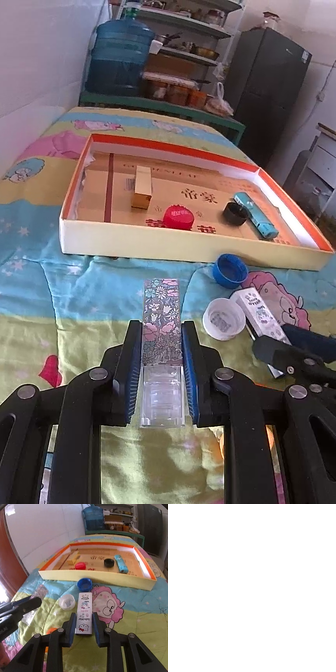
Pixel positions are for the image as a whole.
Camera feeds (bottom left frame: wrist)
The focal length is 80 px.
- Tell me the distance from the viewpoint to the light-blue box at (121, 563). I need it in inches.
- The light-blue box at (121, 563) lies at roughly 7.4 inches from the camera.
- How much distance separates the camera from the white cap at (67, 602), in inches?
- The white cap at (67, 602) is at a depth of 5.7 inches.
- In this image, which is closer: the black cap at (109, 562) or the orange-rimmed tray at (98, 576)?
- In the comparison between the black cap at (109, 562) and the orange-rimmed tray at (98, 576), the closer to the camera is the orange-rimmed tray.
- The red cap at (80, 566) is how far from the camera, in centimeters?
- The red cap at (80, 566) is at a depth of 20.4 centimeters.
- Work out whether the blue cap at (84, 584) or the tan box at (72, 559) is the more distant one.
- From the camera's viewpoint, the farther of the blue cap at (84, 584) and the tan box at (72, 559) is the tan box.
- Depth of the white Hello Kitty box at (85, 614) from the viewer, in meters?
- Seen from the camera, the white Hello Kitty box at (85, 614) lies at a depth of 0.120 meters.
